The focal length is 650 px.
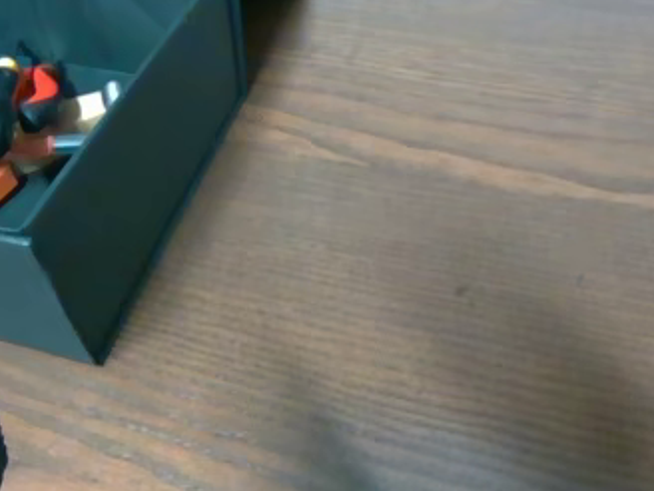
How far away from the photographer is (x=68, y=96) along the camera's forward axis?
0.347 m

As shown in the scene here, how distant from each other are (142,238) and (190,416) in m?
0.076

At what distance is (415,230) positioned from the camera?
0.296m

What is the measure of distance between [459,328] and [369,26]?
224 millimetres

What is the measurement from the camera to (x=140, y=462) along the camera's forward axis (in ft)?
0.741

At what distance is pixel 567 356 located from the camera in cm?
25.5

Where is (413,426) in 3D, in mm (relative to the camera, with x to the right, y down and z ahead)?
(31, 64, 236)

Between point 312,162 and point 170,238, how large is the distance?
0.267 ft

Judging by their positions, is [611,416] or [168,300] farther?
[168,300]

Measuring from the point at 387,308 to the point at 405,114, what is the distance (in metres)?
0.127

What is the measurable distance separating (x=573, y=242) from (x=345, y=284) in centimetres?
10.5

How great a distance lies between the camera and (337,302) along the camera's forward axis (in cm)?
27.0

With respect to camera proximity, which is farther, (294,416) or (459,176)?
(459,176)

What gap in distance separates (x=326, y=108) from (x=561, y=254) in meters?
0.144

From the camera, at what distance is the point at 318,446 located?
231mm

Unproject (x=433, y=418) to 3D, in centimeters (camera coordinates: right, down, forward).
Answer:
(3.8, 6.2, 23.8)

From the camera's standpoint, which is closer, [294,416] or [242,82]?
[294,416]

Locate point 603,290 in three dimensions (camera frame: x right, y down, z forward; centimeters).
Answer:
(11.6, 1.9, 27.6)

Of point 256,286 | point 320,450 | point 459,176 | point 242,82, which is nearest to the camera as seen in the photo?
point 320,450

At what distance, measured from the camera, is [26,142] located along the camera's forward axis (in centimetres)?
28.5

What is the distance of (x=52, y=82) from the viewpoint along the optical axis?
313mm

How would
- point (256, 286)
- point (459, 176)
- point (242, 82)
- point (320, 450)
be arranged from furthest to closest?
point (242, 82) > point (459, 176) > point (256, 286) > point (320, 450)

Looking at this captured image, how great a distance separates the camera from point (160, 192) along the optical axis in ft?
0.900
